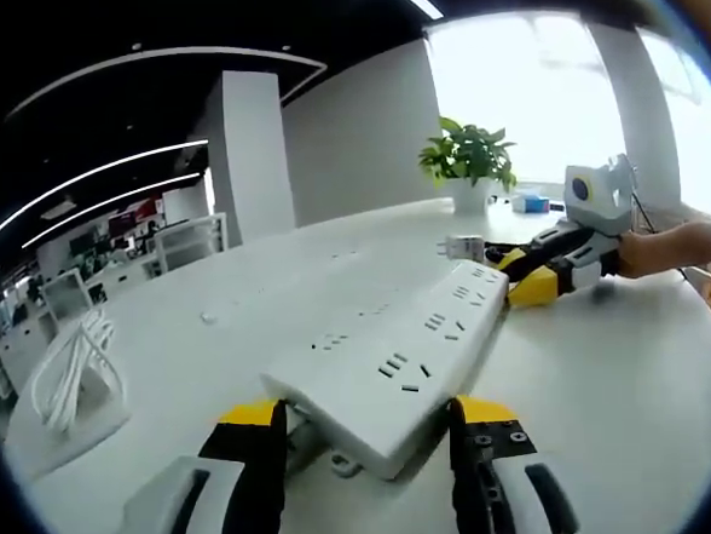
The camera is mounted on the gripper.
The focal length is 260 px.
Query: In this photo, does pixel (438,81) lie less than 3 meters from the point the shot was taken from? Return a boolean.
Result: True
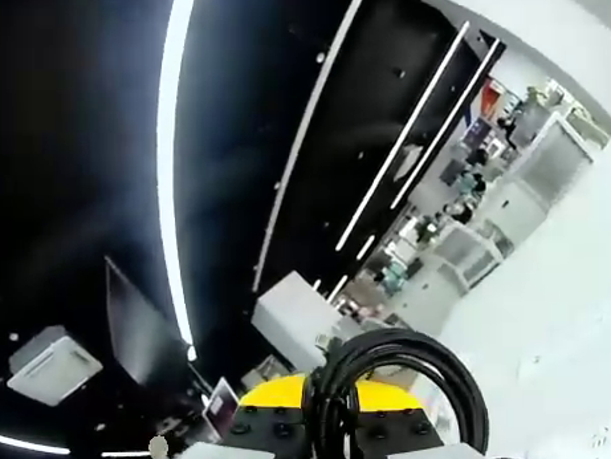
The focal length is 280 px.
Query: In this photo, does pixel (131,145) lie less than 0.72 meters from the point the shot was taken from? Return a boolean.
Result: False
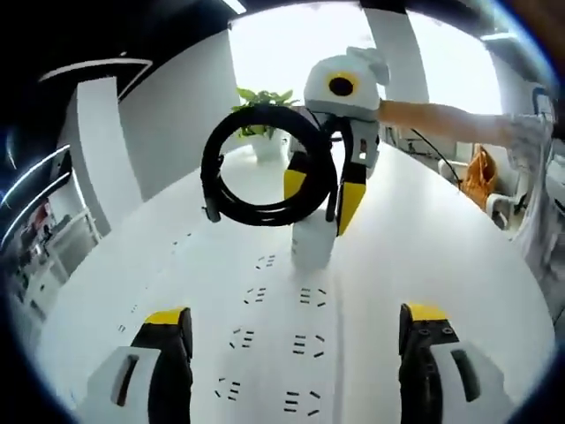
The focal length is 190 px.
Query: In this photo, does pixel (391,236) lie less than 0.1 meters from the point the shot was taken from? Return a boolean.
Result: False
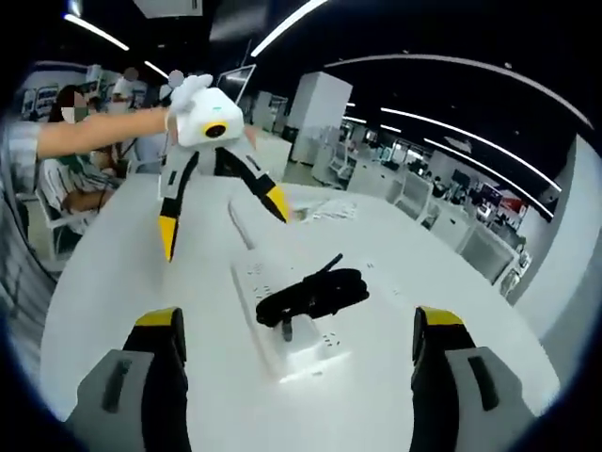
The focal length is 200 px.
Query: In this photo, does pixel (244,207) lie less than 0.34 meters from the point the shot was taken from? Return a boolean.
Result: False
